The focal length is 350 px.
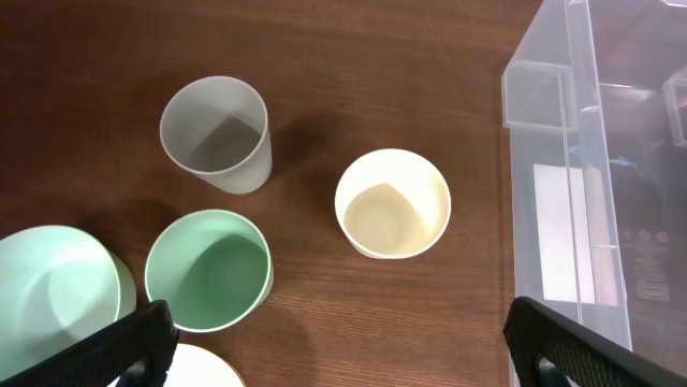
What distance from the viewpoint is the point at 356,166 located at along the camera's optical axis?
24.2 centimetres

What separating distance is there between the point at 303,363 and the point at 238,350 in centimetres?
5.3

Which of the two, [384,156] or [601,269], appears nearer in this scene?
[601,269]

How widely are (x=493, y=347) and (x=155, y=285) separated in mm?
261

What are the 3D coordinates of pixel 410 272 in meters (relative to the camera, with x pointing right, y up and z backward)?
(0.057, -0.068, -0.303)

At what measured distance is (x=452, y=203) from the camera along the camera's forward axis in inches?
12.70

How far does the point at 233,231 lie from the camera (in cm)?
26.6

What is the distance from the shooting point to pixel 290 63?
36.5 centimetres

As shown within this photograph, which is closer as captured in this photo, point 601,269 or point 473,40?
point 601,269

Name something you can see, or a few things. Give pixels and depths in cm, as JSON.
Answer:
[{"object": "green cup", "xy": [207, 268], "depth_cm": 28.8}, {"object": "grey cup", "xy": [215, 135], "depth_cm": 31.1}, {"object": "mint bowl", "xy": [54, 290], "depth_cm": 28.6}]

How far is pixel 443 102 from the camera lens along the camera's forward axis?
1.165 ft

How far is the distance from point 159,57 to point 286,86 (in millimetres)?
139

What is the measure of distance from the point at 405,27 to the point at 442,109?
107 millimetres

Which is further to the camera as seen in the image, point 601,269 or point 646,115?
point 646,115

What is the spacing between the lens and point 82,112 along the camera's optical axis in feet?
1.122

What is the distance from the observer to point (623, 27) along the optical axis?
11.79 inches

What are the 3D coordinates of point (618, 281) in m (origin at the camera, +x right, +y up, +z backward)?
(0.138, -0.044, -0.173)

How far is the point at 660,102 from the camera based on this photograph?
0.349 metres
